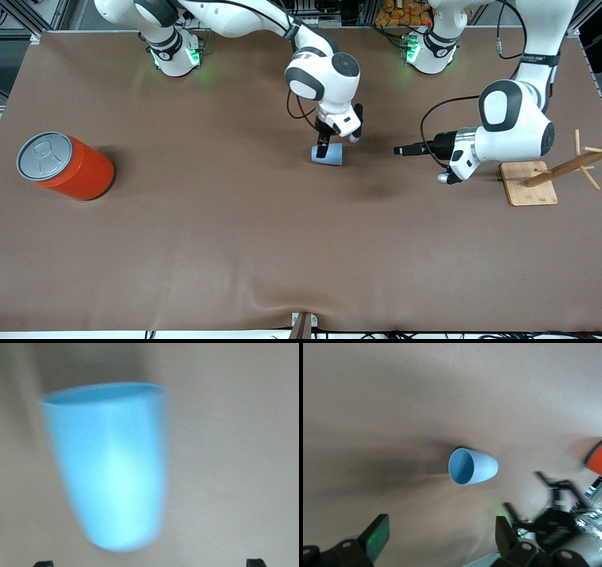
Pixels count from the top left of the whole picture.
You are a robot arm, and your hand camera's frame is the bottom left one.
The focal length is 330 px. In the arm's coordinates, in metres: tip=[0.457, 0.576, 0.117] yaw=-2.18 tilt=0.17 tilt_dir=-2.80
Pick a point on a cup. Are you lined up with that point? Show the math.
Cup: pixel (109, 463)
Spot straight below the gripper: (143, 512)
Gap right in the picture: about -0.021 m
Gap up in the picture: about 0.040 m
Picture right, in the arm's axes = (cos(yaw), sin(yaw)) = (cos(-2.18), sin(-2.18)) = (-0.572, -0.820)
Picture up, in the arm's axes = (-sin(yaw), cos(yaw)) = (0.820, -0.572)
Move = gap right * picture right + gap up * picture up = -0.021 * (-0.572, -0.820) + 0.040 * (0.820, -0.572) = (0.045, -0.006) m
New position = tip + move = (0.457, 0.576) + (0.045, -0.006) = (0.502, 0.570) m
Length of the move = sqrt(0.045^2 + (-0.006)^2) = 0.045 m
Lined up (within 0.02 m)? 0.045 >= 0.02, so no
